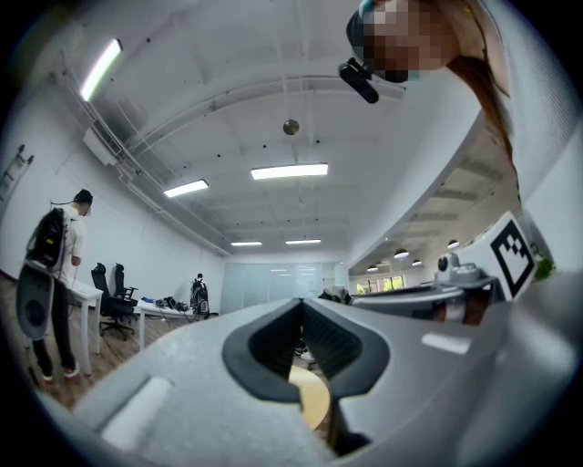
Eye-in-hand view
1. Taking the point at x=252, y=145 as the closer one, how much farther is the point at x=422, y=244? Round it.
Roughly 3.1 meters.
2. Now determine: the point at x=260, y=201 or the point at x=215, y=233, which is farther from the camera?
The point at x=215, y=233.
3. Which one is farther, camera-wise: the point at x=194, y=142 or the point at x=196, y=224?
The point at x=196, y=224.
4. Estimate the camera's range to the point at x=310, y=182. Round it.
Roughly 3.1 meters.
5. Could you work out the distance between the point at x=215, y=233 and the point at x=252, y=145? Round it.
Roughly 3.5 meters.
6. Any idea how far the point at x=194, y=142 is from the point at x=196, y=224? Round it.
Roughly 2.5 meters.
